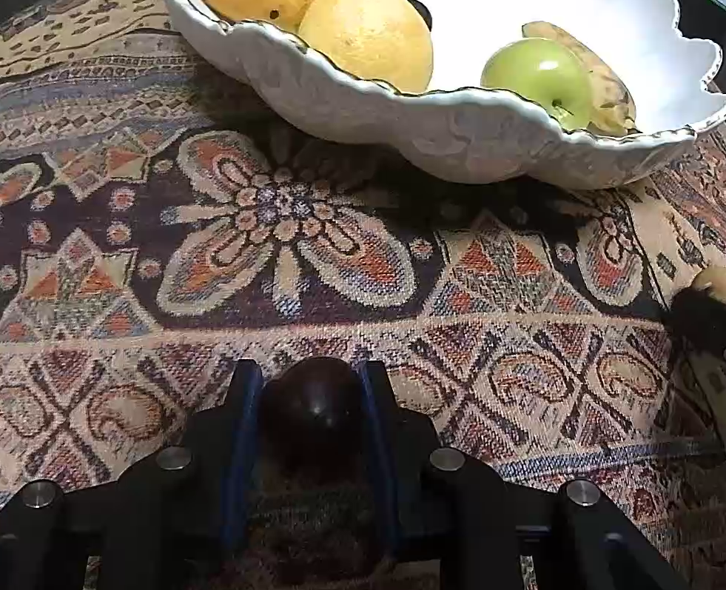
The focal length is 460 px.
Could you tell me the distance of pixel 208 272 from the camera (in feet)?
0.46

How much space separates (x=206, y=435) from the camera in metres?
0.09

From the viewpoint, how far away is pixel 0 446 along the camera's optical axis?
0.10 meters

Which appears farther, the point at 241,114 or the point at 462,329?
the point at 241,114

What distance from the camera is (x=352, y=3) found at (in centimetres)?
14.0

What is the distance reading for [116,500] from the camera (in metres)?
0.06

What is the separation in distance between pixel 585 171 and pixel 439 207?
0.06 m

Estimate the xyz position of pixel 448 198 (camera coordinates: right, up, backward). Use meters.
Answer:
(0.034, 0.037, -0.172)

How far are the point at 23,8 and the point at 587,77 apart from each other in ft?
1.45

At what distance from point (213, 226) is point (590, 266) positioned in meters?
0.14

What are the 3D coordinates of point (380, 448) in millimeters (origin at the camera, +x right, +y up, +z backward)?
(4, -30, -85)

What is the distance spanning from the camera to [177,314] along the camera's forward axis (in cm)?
13.2

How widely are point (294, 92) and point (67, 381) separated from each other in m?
0.11

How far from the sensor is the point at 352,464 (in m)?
0.12

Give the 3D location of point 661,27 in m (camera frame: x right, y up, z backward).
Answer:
(0.179, 0.146, -0.187)

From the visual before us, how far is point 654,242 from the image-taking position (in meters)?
0.17

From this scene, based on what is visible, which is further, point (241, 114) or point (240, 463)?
point (241, 114)

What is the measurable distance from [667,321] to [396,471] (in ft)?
0.47

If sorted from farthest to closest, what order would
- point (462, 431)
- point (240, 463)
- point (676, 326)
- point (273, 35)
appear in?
point (676, 326) → point (462, 431) → point (273, 35) → point (240, 463)

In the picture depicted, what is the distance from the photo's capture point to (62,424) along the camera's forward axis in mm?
109

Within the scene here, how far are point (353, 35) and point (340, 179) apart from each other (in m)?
0.06

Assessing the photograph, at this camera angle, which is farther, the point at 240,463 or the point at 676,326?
the point at 676,326

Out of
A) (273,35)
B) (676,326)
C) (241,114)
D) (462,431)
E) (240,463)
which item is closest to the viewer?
(240,463)
